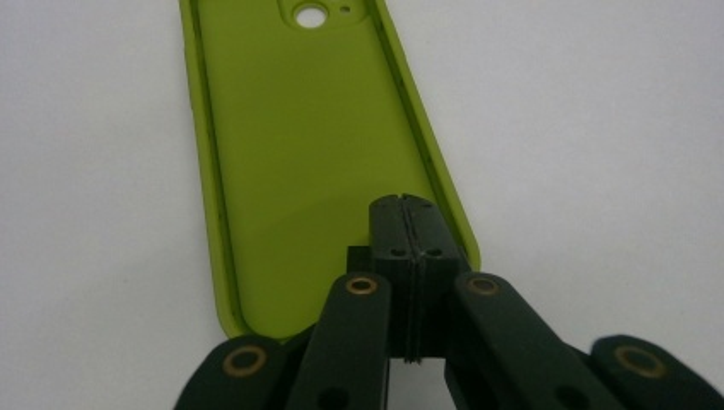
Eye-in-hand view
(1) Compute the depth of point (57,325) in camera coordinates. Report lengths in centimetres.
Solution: 11.2
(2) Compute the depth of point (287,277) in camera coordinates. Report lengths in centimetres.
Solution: 11.8
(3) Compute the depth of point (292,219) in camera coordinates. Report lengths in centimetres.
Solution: 12.5
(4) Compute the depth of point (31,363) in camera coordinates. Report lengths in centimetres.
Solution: 10.8
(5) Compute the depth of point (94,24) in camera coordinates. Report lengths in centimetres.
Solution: 15.2
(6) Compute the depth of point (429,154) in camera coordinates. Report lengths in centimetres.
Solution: 13.2
